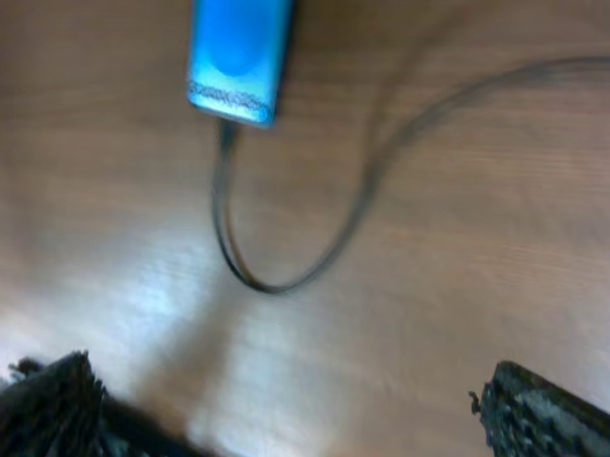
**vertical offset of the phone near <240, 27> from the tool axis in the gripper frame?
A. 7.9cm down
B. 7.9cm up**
B. 7.9cm up

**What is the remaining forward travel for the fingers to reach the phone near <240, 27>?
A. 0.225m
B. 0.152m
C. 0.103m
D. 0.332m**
A. 0.225m

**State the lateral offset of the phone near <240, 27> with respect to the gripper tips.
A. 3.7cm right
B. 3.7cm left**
B. 3.7cm left

